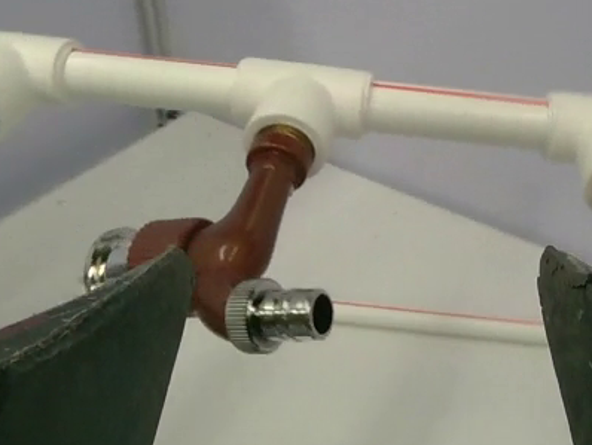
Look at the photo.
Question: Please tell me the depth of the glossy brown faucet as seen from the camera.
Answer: around 204 mm

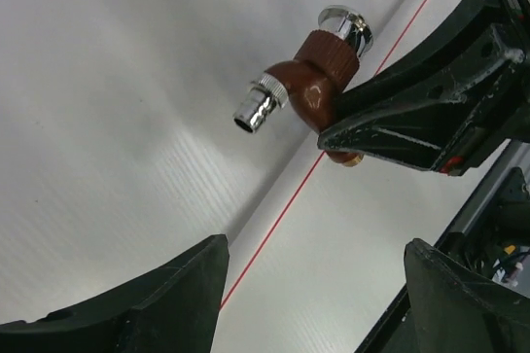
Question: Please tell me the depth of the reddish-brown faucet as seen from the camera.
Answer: around 221 mm

